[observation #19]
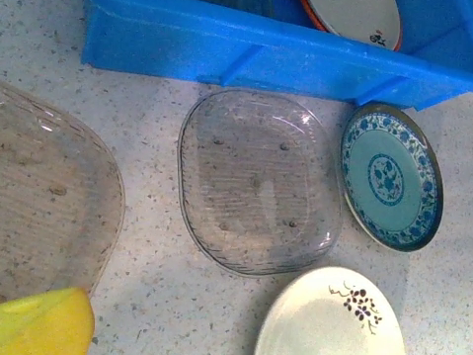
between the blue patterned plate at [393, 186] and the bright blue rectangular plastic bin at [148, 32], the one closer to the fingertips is the bright blue rectangular plastic bin.
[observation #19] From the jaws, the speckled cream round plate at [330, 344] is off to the right as seen in the photo.
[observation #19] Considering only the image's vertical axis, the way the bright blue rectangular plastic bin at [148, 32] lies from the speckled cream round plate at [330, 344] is up.
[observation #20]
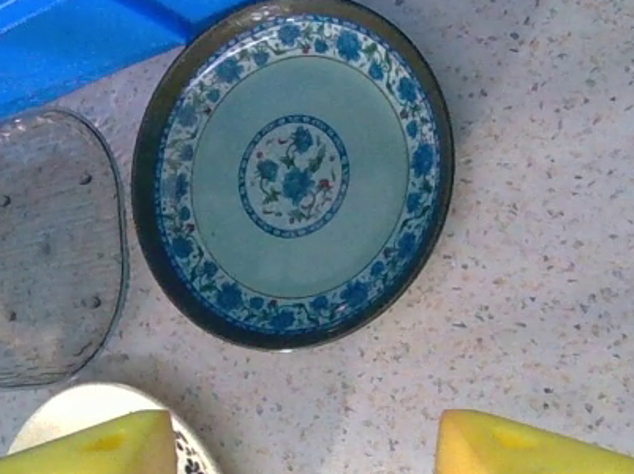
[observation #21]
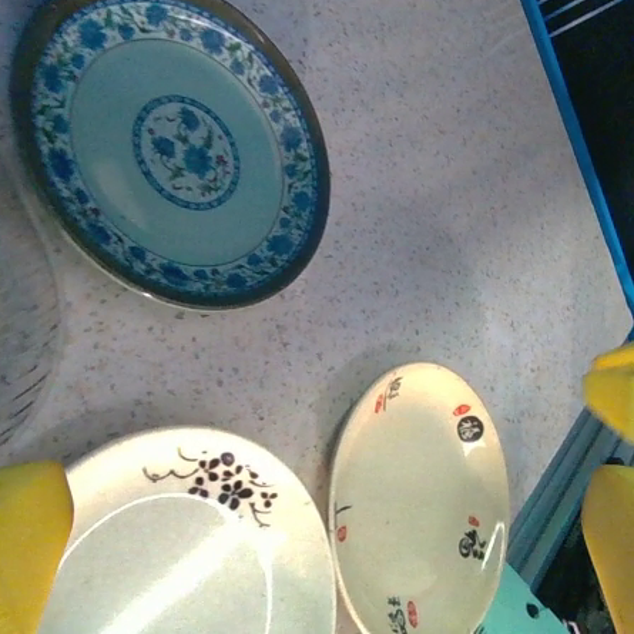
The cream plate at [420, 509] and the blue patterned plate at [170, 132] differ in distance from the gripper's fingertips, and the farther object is the cream plate.
